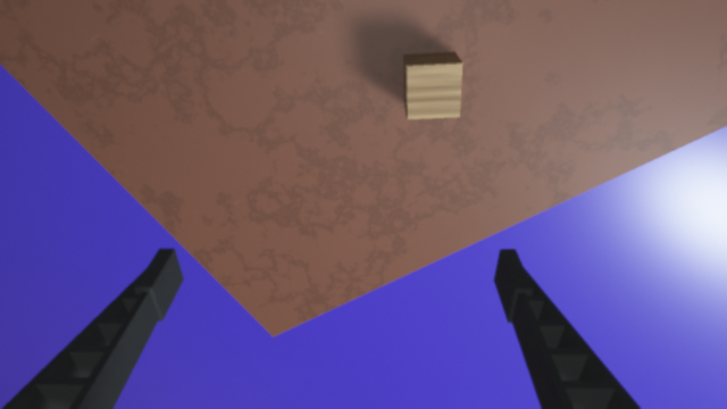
### Tell me if pixel (608, 132) is farther away than the block at (432, 85). Answer yes or no.
Yes.

### i need the depth for pixel (5, 361)
About 527 mm.

### When you look at this picture and think about how far things are from the camera, which would you say is nearer, pixel (634, 232) or pixel (65, 75)?
Pixel (65, 75).

### Which one's nearer, pixel (264, 97) or pixel (352, 281)?
Pixel (264, 97).

### What's the depth to pixel (390, 164)?
About 381 mm.

### Tell me the distance between pixel (65, 75) and the block at (432, 85).
About 286 mm.

### how far is pixel (634, 232) from pixel (264, 97) in real life
About 348 mm.

### Pixel (390, 164) is how far from pixel (5, 361)?
About 516 mm.

